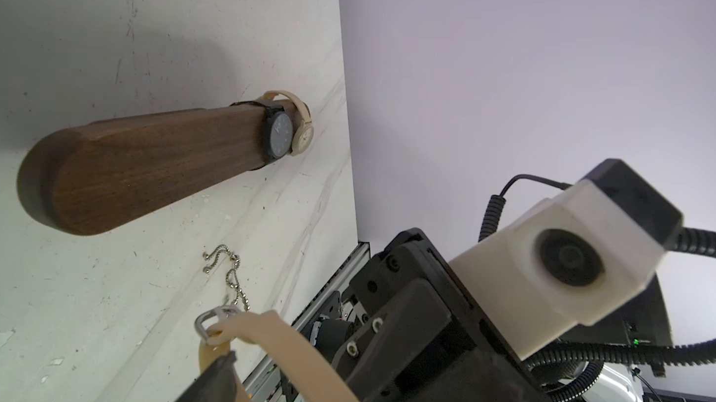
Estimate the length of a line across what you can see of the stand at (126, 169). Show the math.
Physical span ≈ 15.5 cm
Opposite edges: (19, 195), (260, 139)
Apparent span = √((260 - 19)² + (195 - 139)²) = 247 px
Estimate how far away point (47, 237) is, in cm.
21.1
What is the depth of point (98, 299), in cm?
23.9
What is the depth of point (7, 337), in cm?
19.2
